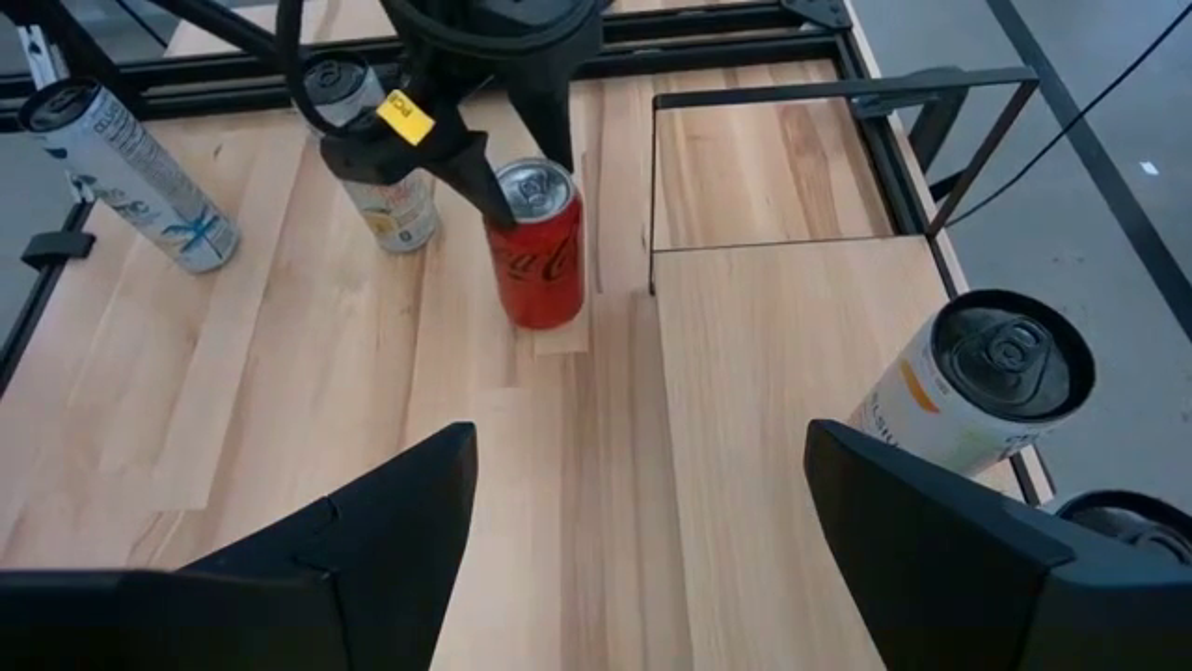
Query: Considering the gripper fingers open to 9 cm, is the red can at x=535, y=248 narrow enough to fit between them?
Result: yes
Query: To be horizontally centred in the wrist-camera photo, does the silver can at x=345, y=92 need to move right or left?
Result: right
Query: To get the silver can at x=345, y=92 to the red can at x=535, y=248, which way does it have to go in the frame: down or up?
Result: down
Query: For a robot that picked up the red can at x=535, y=248, which way would it carry it to reach the silver can at x=345, y=92, left or right in the frame?
Result: left
